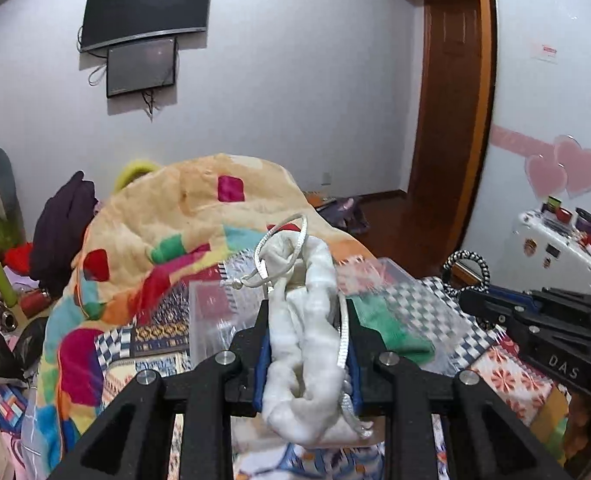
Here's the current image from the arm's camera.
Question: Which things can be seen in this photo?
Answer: There is a bundle of white fabric with a cord, clear plastic containers, a green cloth, a colorful blanket, patterned fabrics, wall-mounted screens, a wooden door and black gripper parts.

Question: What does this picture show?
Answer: A black gripper holds a bundle of white fabric above clear plastic containers in a cluttered room with a colorful blanket and patterned fabrics.

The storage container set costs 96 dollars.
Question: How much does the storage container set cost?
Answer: 96 dollars

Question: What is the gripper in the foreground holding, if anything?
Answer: A bundle of white fabric with a cord

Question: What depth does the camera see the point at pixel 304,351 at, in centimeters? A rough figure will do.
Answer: 9 centimeters

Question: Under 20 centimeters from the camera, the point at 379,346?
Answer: yes

